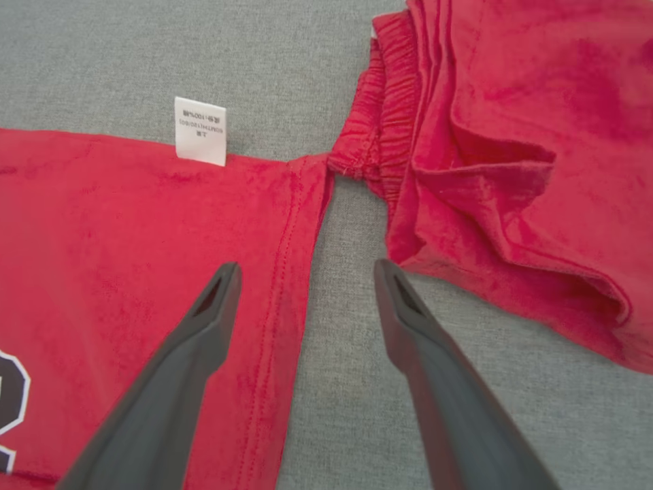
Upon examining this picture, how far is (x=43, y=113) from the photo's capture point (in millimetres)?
189

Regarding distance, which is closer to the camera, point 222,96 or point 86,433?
point 86,433

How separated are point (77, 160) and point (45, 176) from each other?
0.84 inches

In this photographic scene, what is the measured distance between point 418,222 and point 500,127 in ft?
0.194

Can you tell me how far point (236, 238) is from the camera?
16.3cm

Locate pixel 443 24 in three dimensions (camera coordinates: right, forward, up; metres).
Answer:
(0.048, 0.139, 0.091)

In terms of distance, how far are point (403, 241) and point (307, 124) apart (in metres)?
0.087

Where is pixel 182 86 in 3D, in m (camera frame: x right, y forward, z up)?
(-0.085, 0.190, 0.095)

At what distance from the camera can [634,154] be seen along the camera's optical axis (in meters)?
0.155

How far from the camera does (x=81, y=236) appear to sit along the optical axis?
165 millimetres

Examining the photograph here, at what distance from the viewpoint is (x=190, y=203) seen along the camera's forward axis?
168 millimetres

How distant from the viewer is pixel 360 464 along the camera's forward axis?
0.149 metres

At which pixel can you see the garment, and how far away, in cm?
(96, 224), 16.6 cm

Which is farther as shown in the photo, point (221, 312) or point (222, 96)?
point (222, 96)

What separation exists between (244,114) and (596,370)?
21.0cm

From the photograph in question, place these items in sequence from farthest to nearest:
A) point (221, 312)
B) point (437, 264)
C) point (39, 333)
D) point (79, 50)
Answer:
point (79, 50) > point (39, 333) > point (437, 264) > point (221, 312)

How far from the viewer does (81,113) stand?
0.616ft

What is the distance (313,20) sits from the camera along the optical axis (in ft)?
0.662
